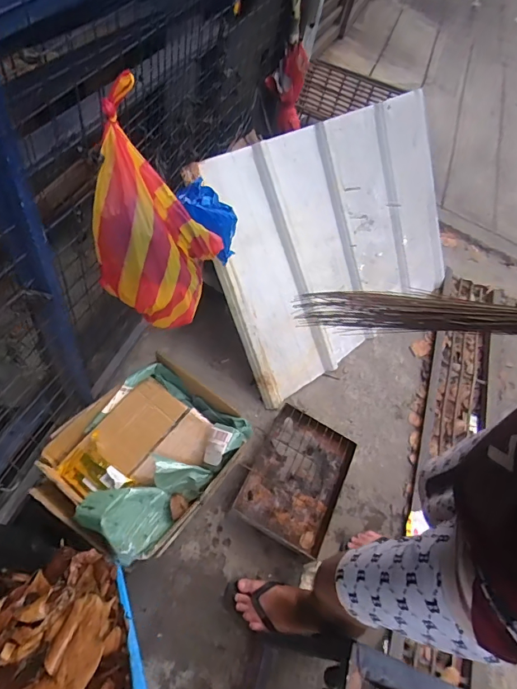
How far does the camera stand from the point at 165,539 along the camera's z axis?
860 mm

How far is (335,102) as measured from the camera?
1949mm

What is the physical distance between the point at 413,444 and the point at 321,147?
3.439 ft

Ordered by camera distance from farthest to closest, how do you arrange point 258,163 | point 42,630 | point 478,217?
point 478,217, point 258,163, point 42,630

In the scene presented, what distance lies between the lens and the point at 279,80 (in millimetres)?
1477

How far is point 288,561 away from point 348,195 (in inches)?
46.97

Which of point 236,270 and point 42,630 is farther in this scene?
point 236,270

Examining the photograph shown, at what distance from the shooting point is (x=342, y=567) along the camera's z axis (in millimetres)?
675

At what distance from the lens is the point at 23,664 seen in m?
0.507

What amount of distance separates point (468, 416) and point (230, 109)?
137.6 centimetres

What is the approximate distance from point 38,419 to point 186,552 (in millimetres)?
502

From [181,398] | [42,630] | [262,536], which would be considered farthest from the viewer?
[262,536]

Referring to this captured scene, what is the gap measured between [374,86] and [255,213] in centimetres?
105.0

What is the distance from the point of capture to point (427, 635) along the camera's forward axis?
565 mm

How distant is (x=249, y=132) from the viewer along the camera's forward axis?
54.84 inches

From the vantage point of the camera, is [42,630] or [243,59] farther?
[243,59]

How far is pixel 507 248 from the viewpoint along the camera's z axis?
2358 millimetres

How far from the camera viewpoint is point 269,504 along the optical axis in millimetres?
1180

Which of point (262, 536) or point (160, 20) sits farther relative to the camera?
point (262, 536)

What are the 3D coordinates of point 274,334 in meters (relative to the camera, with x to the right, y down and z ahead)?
(0.050, -0.032, 1.361)

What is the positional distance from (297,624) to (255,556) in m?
0.184

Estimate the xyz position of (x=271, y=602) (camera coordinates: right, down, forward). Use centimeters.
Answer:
(3.2, 63.0, 106.5)

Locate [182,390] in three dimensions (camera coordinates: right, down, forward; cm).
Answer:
(-19.0, 11.2, 106.7)
